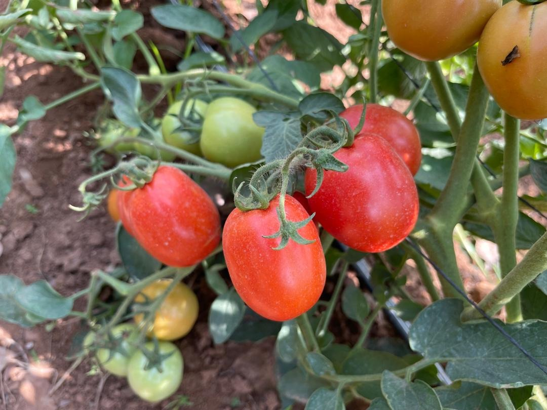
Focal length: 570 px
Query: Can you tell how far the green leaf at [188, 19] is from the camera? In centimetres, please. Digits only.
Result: 49.6
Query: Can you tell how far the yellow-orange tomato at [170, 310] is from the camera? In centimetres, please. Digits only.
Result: 48.3
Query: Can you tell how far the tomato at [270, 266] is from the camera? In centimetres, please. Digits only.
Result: 29.7
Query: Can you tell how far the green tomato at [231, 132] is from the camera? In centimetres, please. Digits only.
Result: 41.5
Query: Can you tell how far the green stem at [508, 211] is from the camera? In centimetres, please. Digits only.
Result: 37.0
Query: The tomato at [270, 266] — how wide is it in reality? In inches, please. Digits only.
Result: 2.0
